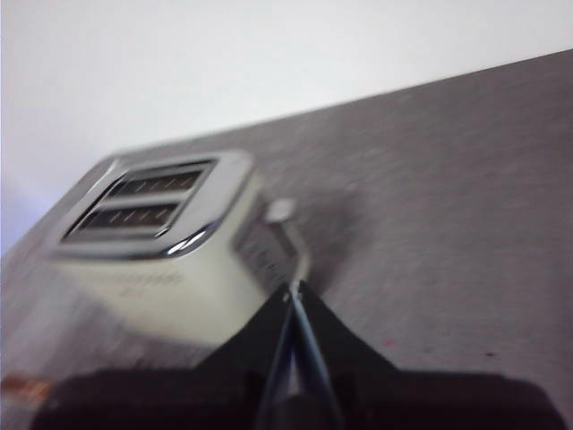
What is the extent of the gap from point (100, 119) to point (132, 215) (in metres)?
0.714

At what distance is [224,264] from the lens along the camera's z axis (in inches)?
14.23

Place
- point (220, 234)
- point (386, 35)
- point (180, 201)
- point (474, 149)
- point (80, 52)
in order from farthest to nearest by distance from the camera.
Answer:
point (80, 52), point (386, 35), point (474, 149), point (180, 201), point (220, 234)

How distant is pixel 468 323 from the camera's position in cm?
37.6

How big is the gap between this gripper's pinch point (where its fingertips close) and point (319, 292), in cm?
35.8

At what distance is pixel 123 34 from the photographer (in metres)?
0.820

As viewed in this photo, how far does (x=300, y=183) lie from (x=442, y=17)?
34.3 centimetres

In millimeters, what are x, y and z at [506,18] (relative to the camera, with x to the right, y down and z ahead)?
(322, -296, 613)

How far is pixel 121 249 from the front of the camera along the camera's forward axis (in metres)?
0.370

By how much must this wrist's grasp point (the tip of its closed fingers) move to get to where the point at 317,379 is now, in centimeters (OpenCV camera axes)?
(0.4, 0.6, -3.6)

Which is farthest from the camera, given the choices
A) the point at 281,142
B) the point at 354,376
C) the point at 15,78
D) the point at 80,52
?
the point at 15,78

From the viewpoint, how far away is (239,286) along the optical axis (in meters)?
0.378

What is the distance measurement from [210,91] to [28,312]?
0.536m

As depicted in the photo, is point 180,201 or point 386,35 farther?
point 386,35

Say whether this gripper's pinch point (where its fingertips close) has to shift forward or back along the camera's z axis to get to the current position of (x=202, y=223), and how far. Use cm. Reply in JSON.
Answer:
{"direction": "forward", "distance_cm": 22.7}

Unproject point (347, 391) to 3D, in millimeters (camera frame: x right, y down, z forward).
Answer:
(8, 28, 63)

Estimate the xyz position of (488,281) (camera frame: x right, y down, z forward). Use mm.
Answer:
(191, 67, 398)

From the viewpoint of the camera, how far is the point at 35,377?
55.7 centimetres

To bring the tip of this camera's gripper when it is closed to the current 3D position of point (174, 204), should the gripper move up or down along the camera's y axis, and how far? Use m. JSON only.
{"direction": "up", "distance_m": 0.038}

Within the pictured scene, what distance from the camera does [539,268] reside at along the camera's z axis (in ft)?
1.268

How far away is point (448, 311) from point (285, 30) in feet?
1.846

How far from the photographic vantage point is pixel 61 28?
84.9cm

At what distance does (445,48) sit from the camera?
0.671 meters

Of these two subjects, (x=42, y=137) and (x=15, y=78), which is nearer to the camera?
(x=15, y=78)

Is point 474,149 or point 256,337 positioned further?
point 474,149

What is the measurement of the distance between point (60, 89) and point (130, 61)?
246 millimetres

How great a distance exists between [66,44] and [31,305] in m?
0.556
